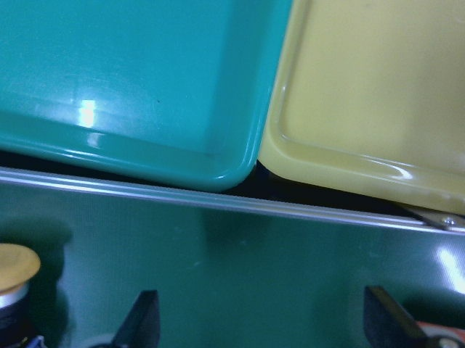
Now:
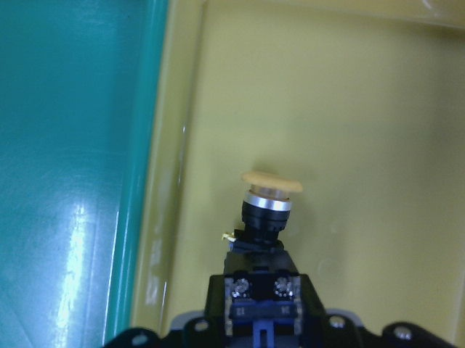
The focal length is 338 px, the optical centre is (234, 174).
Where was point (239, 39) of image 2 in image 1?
out of view
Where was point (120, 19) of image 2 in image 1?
out of view
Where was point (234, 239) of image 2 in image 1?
out of view
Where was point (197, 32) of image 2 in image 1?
out of view
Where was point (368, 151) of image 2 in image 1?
out of view
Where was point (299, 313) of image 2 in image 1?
on the gripper
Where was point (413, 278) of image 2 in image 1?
out of view
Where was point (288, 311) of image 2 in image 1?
out of view
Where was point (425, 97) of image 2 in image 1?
out of view
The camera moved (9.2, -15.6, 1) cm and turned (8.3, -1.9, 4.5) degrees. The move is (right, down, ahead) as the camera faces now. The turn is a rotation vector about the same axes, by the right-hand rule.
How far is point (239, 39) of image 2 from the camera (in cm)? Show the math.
In image 1: out of view, so can't triangulate
Depth ≈ 22.1 cm
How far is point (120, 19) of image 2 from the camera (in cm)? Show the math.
In image 1: out of view, so can't triangulate
Depth ≈ 21.7 cm
